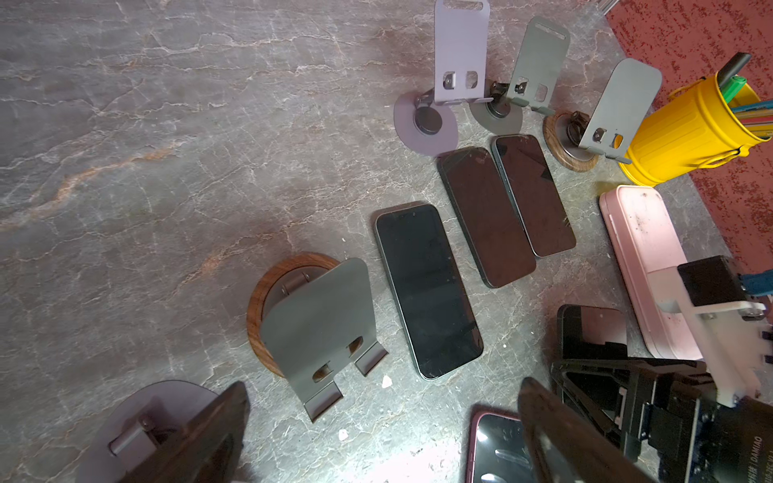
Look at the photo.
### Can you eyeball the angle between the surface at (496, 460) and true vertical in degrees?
87

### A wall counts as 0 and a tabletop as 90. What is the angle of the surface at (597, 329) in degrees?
87

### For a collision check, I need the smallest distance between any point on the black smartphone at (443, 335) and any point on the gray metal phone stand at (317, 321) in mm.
29

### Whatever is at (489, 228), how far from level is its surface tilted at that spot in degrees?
2

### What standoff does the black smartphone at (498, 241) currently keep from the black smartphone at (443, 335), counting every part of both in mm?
27

